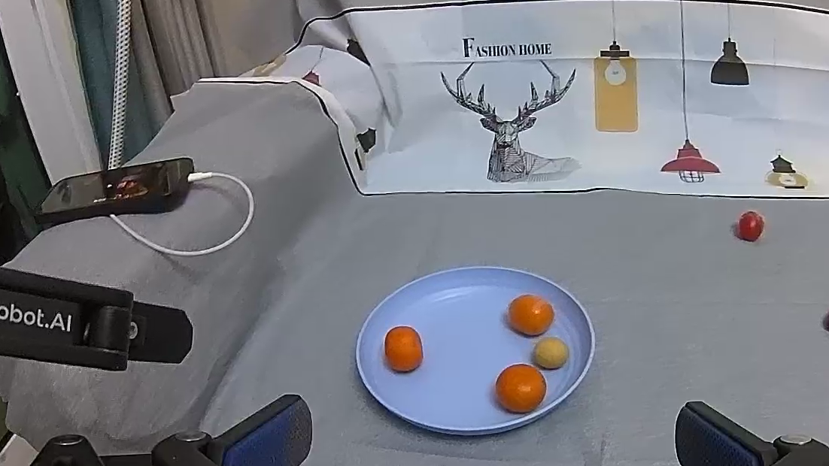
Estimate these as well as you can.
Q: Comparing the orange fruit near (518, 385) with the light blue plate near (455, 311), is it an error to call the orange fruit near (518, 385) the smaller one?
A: no
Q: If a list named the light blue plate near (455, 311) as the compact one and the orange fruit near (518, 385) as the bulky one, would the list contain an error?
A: yes
